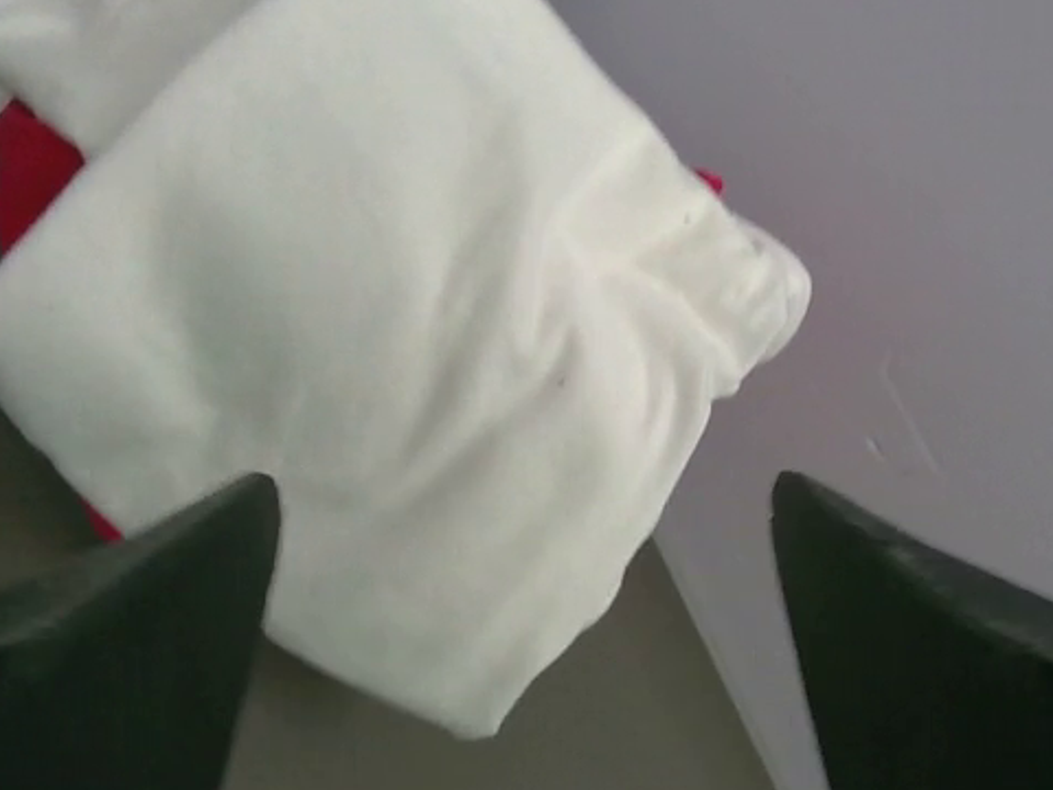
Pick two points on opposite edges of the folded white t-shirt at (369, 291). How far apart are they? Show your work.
Actual size ≈ 18.7 cm
Opposite edges: (167, 89), (632, 554)
Apparent size = √((632 - 167)² + (554 - 89)²) = 658 px
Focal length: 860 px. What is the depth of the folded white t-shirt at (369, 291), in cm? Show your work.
Distance from the camera = focal length × actual size / apparent size = 860 × 18.7 / 658 = 24.4 cm
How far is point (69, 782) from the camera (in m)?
0.081
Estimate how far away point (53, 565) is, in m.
0.281
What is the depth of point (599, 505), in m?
0.262
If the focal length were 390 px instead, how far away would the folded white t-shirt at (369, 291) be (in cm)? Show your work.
Distance from the camera = focal length × actual size / apparent size = 390 × 18.7 / 658 = 11.1 cm
